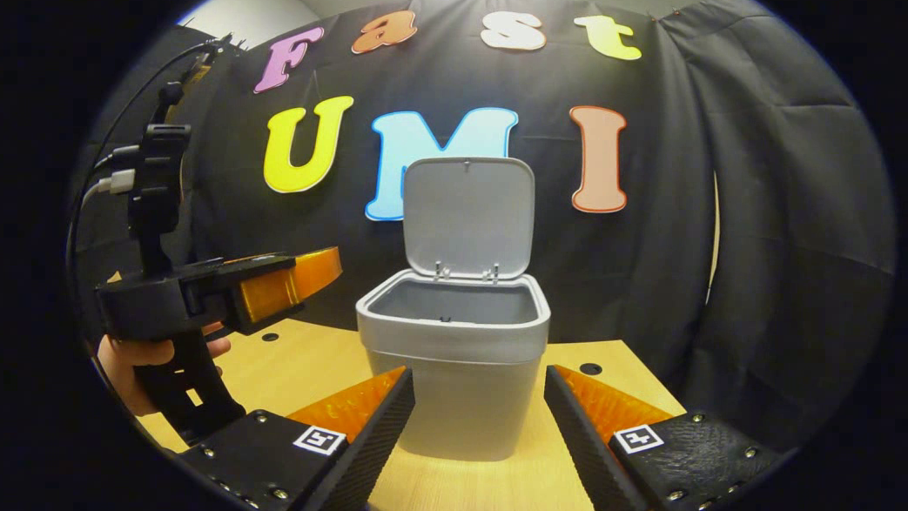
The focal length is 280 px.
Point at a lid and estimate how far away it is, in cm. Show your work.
Location: (467, 193)
Endpoints: (404, 217), (533, 217)
Span in the image = 533 − 404 = 129 px
Actual span ≈ 18.6 cm
Depth = focal length × actual span ÷ span in the image = 280 × 18.6 ÷ 129 = 40.4 cm
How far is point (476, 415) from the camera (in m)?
0.257
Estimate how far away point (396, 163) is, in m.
0.583
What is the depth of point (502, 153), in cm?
56.9
